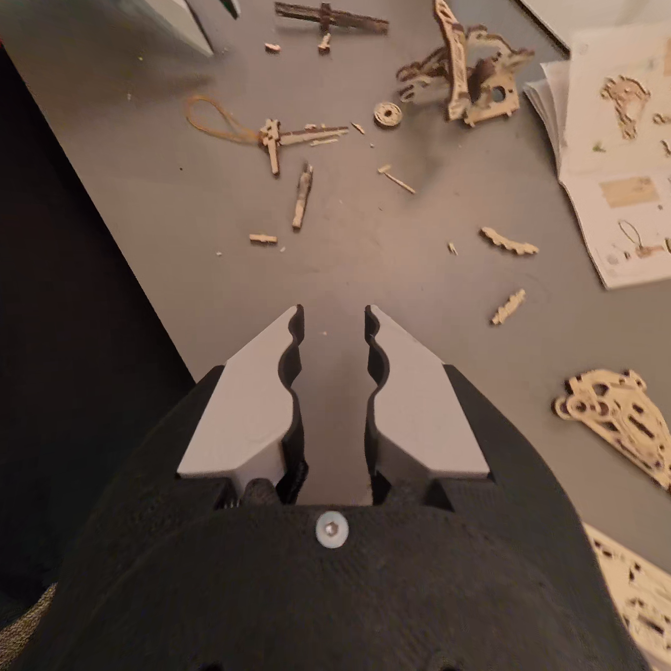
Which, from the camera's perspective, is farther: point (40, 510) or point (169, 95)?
point (169, 95)

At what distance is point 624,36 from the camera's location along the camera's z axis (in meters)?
0.19

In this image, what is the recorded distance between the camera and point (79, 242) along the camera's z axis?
18.9cm

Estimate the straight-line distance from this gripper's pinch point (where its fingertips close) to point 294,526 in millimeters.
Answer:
114

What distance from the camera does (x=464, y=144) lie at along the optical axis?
0.22m

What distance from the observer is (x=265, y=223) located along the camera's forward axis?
0.20 metres

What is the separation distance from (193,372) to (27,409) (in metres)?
0.10

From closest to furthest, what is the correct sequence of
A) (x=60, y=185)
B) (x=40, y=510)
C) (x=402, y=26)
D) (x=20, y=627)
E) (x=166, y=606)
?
(x=166, y=606) → (x=40, y=510) → (x=60, y=185) → (x=402, y=26) → (x=20, y=627)

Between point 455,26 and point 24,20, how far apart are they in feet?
1.08

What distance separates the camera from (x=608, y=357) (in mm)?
187

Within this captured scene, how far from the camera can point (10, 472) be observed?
163mm

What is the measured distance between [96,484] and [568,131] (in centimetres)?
40.5

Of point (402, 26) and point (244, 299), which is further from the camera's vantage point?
point (402, 26)

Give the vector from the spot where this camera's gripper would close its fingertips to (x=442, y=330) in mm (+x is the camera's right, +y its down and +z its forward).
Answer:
(70, 11, 34)

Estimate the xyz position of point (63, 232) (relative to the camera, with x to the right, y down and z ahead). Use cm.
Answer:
(-18.3, -6.9, 18.9)

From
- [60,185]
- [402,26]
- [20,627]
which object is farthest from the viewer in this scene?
[20,627]

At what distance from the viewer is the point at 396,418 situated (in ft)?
0.25

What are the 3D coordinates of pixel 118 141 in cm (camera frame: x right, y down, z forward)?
(-15.8, -14.2, 20.5)

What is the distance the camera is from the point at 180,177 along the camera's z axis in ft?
0.66

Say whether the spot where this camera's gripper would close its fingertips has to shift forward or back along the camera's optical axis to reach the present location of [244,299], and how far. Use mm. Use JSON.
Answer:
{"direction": "forward", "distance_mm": 33}

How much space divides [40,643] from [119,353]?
17.5 cm

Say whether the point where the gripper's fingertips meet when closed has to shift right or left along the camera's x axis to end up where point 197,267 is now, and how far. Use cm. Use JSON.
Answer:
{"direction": "left", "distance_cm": 9.3}

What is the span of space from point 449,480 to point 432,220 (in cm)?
18.7

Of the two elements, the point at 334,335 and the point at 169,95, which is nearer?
the point at 334,335

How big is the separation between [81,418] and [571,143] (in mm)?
383

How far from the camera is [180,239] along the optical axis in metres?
0.19

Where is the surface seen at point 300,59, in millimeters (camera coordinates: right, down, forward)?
(-28, -223, 227)
